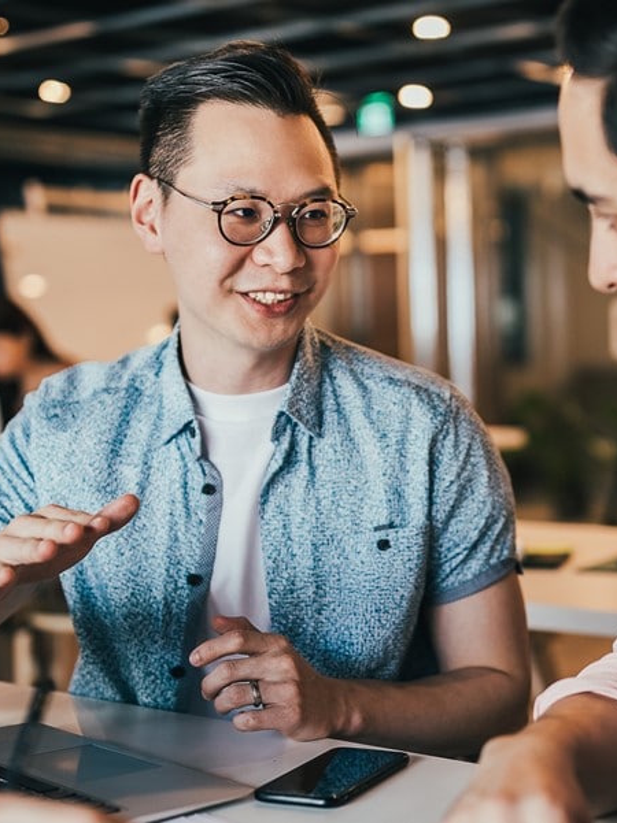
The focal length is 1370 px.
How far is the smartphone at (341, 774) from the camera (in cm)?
127.7
